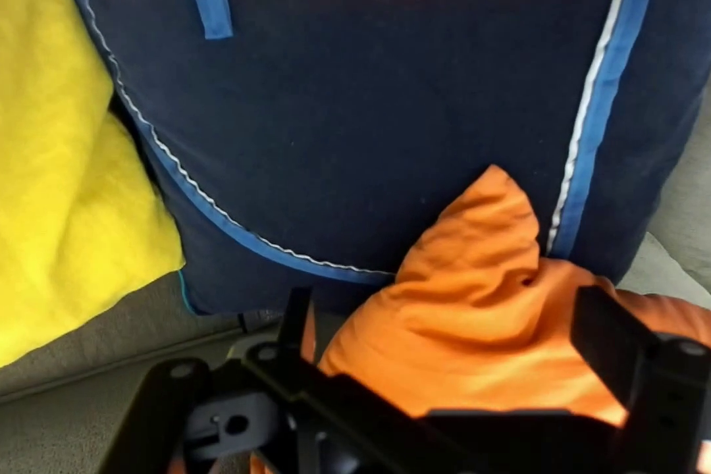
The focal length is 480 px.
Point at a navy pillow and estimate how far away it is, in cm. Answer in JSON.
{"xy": [323, 122], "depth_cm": 26.4}
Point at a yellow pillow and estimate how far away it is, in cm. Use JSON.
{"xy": [54, 237], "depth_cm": 29.5}
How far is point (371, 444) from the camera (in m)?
0.08
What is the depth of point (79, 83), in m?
0.28
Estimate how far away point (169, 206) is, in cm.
35.5
